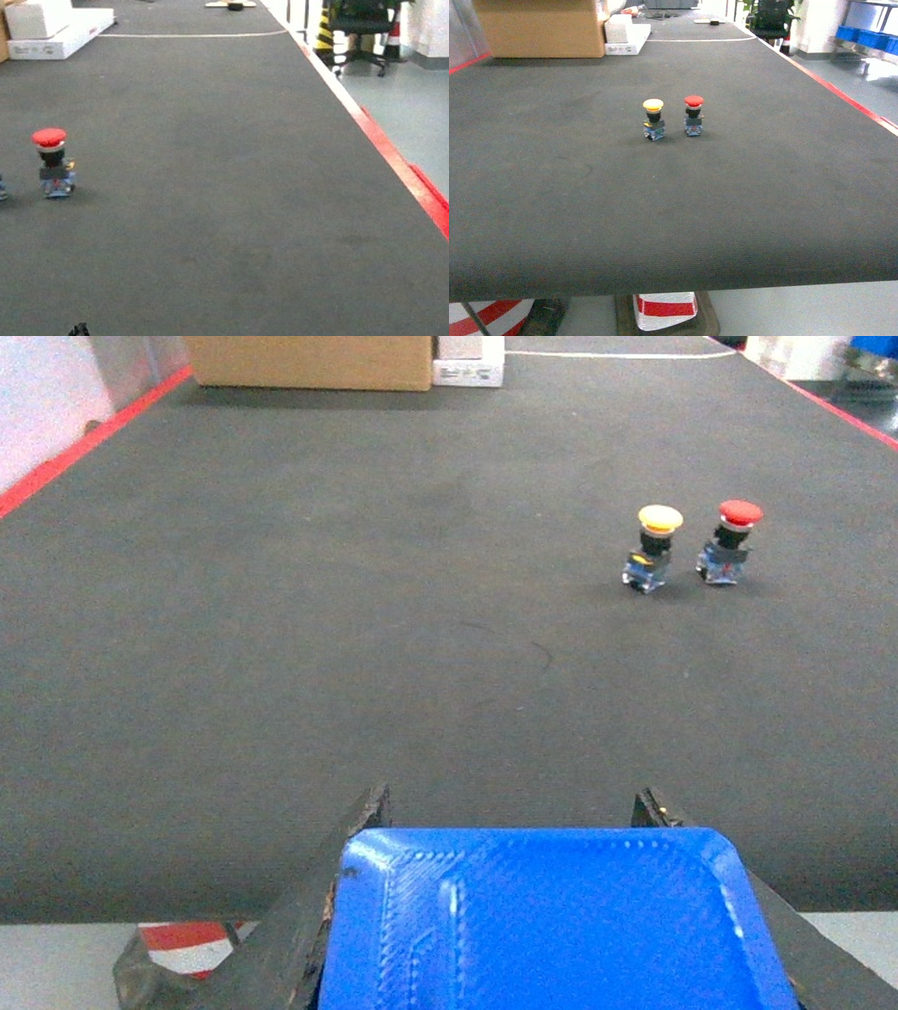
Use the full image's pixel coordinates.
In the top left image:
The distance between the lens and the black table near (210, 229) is 55 cm.
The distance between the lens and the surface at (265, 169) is 70 cm.
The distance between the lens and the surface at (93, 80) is 112 cm.
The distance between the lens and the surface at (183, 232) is 54 cm.
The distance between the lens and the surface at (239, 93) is 102 cm.
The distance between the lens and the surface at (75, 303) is 43 cm.
